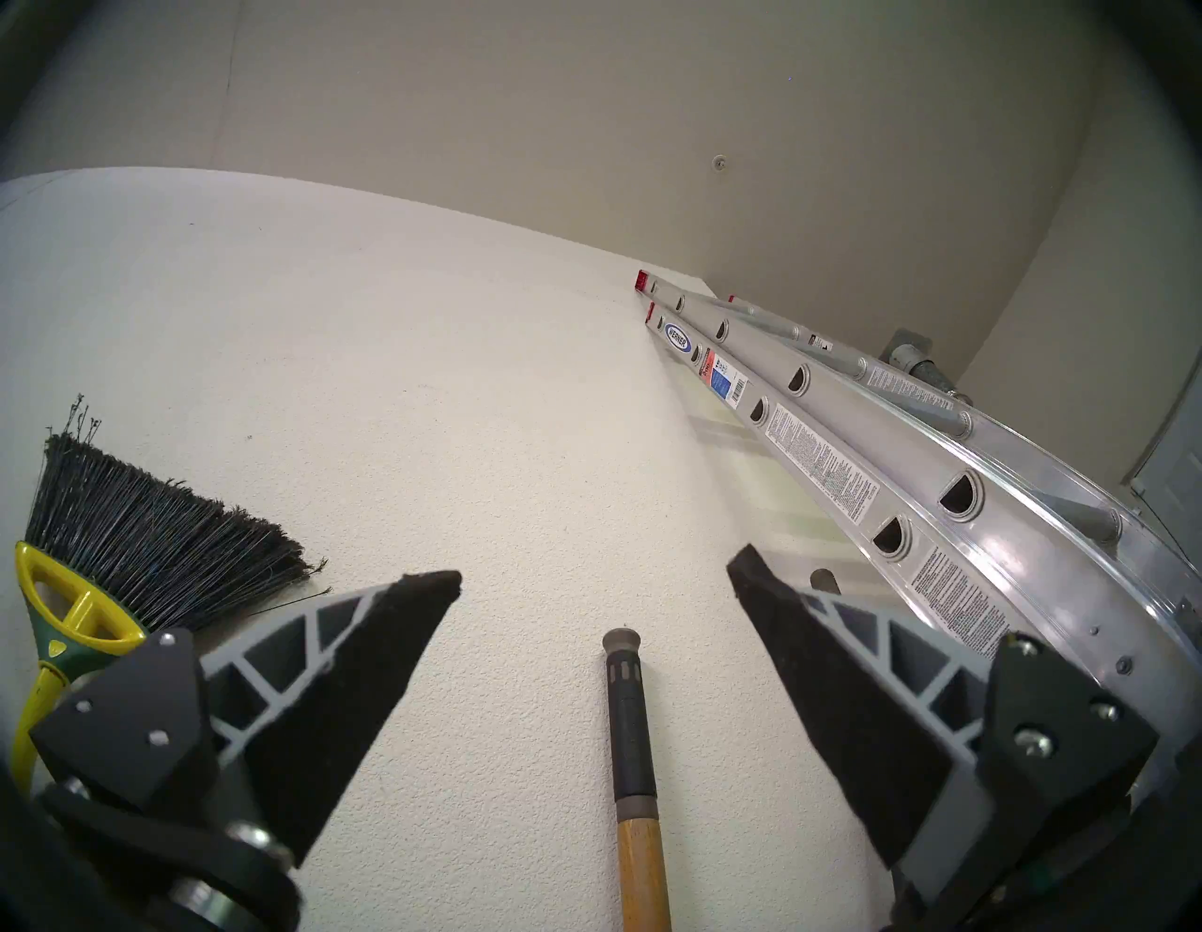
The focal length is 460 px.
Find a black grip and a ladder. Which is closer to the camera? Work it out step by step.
Black grip: at (623, 674), depth ≈ 43.4 cm
Ladder: at (987, 532), depth ≈ 33.6 cm
Comparison: 33.6 < 43.4
Answer: ladder
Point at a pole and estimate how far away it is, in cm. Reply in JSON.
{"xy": [640, 849], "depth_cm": 30.7}
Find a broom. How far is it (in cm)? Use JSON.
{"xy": [160, 555], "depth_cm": 38.7}
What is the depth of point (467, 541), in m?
0.556
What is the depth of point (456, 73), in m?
1.509
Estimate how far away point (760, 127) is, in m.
1.682
